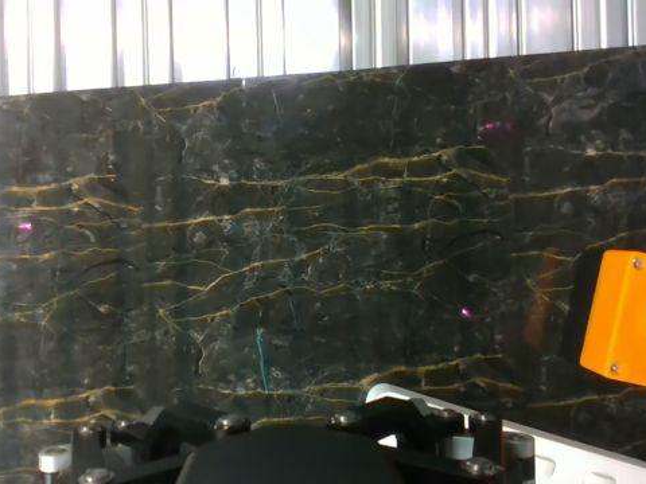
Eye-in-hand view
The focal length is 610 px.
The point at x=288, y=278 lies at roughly 43 cm from the camera.
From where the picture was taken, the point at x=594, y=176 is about 44 cm away.
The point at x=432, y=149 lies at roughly 43 cm from the camera.
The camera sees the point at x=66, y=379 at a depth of 42 cm.
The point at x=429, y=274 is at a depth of 43 cm.
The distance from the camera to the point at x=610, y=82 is 44 cm.
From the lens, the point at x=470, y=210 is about 43 cm away.
